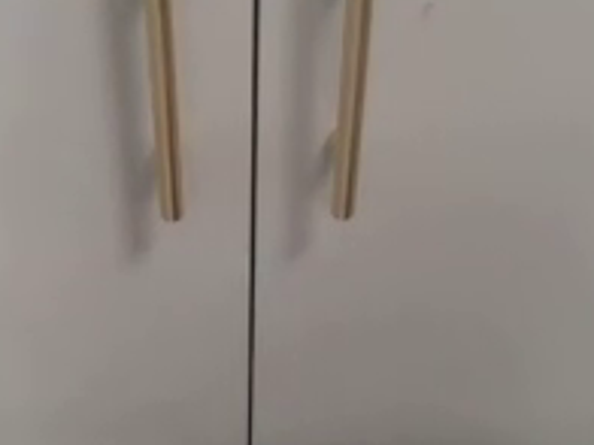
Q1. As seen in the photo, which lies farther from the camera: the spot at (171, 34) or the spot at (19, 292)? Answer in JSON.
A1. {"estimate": "spot at (19, 292)"}

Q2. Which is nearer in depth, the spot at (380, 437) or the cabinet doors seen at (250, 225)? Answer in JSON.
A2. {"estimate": "cabinet doors seen at (250, 225)"}

